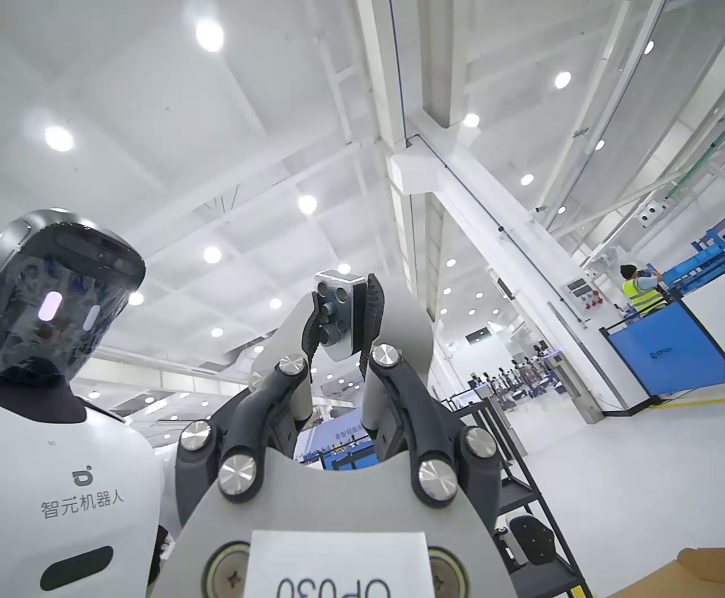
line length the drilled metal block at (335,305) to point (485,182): 4.38 meters
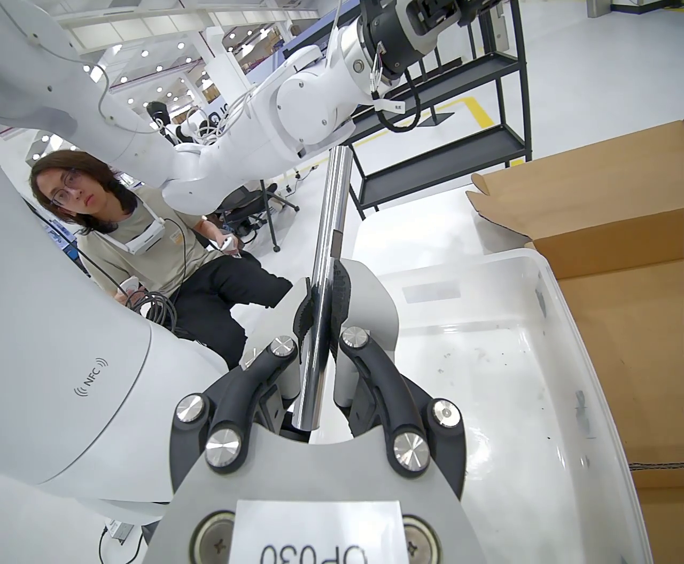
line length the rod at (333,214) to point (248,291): 0.93 meters
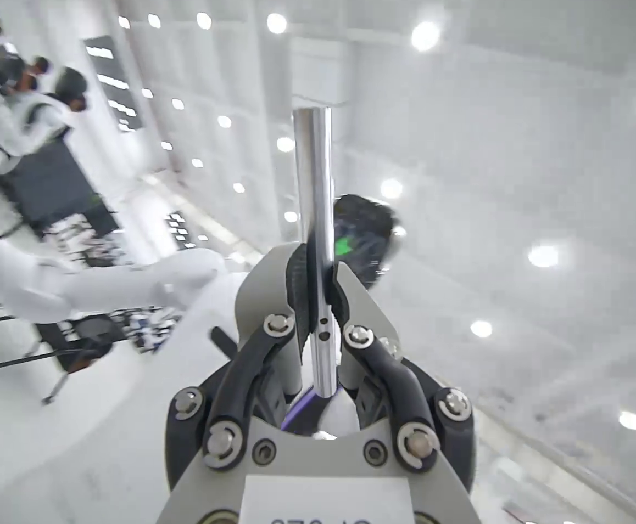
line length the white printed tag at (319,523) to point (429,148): 3.90 meters
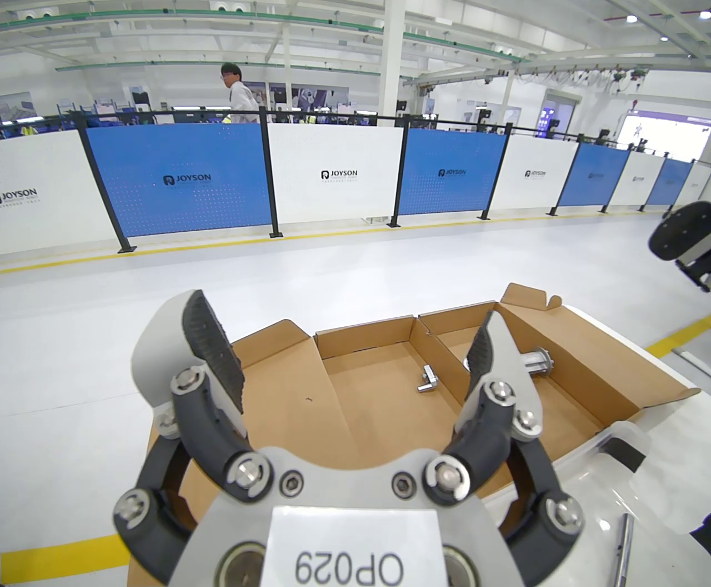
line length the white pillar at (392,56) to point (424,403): 3.37 meters
